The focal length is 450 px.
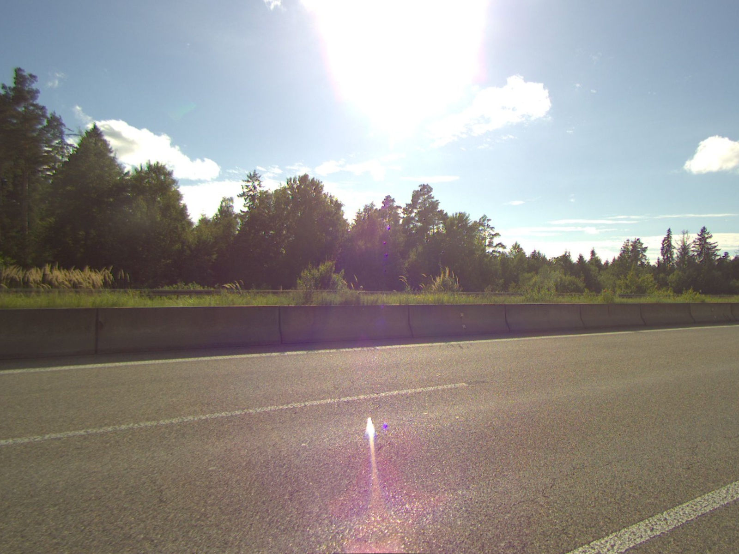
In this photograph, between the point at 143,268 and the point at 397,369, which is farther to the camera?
the point at 143,268

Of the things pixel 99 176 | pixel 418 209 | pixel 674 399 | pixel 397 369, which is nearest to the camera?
pixel 674 399

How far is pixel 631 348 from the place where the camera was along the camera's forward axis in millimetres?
10075

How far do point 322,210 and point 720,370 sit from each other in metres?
57.7

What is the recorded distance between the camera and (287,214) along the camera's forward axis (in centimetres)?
6359

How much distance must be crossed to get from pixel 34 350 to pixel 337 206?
2360 inches

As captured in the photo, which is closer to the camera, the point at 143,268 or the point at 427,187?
the point at 143,268

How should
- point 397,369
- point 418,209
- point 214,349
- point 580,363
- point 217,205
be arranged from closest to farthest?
point 397,369 < point 580,363 < point 214,349 < point 217,205 < point 418,209

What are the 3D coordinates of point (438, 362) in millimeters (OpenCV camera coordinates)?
(1220, 1449, 7941)

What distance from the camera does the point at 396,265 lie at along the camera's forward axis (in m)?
55.6

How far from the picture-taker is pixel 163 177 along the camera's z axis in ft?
184

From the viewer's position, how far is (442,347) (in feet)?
31.7

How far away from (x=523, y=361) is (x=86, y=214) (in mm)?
54838

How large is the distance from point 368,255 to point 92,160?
32738mm

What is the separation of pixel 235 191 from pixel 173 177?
21.2m

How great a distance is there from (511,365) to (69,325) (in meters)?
8.03

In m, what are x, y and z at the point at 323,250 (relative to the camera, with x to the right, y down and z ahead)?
(-5.81, -3.23, 58.27)

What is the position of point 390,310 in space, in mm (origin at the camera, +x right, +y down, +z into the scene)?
(553, 857, 11855)

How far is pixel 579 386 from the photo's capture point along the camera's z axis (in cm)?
642

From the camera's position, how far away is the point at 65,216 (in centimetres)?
4963

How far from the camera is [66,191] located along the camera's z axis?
50.5 meters

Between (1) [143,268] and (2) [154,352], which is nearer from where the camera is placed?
(2) [154,352]

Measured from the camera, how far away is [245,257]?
2226 inches
